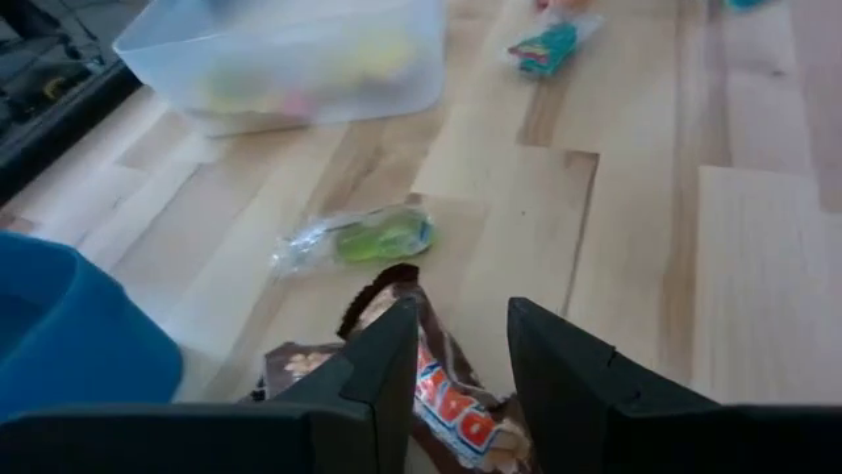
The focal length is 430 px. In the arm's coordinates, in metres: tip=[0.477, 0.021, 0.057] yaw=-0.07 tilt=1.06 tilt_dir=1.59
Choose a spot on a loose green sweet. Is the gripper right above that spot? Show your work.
Loose green sweet: pixel (362, 240)
Where the gripper would land: (474, 373)
Gap right in the picture ≈ -0.047 m
Gap up in the picture ≈ 0.073 m
Picture right, in the arm's axes = (cos(yaw), sin(yaw)) = (cos(-0.07), sin(-0.07)) = (0.998, -0.070)
Picture up, in the arm's axes = (-sin(yaw), cos(yaw)) = (0.070, 0.998)
Move = gap right * picture right + gap up * picture up = -0.047 * (0.998, -0.070) + 0.073 * (0.070, 0.998) = (-0.042, 0.076) m
Target = tip + move = (0.477, 0.021) + (-0.042, 0.076) = (0.435, 0.097) m
Length of the move = sqrt((-0.042)^2 + 0.076^2) = 0.087 m
Lined up (within 0.02 m)? 0.087 >= 0.02, so no
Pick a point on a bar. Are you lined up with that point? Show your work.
Bar: pixel (453, 403)
Where the gripper would land: (474, 373)
Gap right in the picture ≈ -0.006 m
Gap up in the picture ≈ -0.011 m
Picture right, in the arm's axes = (cos(yaw), sin(yaw)) = (cos(-0.07), sin(-0.07)) = (0.998, -0.070)
Picture up, in the arm's axes = (-sin(yaw), cos(yaw)) = (0.070, 0.998)
Move = gap right * picture right + gap up * picture up = -0.006 * (0.998, -0.070) + (-0.011) * (0.070, 0.998) = (-0.007, -0.011) m
Target = tip + move = (0.477, 0.021) + (-0.007, -0.011) = (0.470, 0.010) m
Length of the move = sqrt((-0.007)^2 + (-0.011)^2) = 0.013 m
Lined up (within 0.02 m)? 0.013 < 0.02, so yes
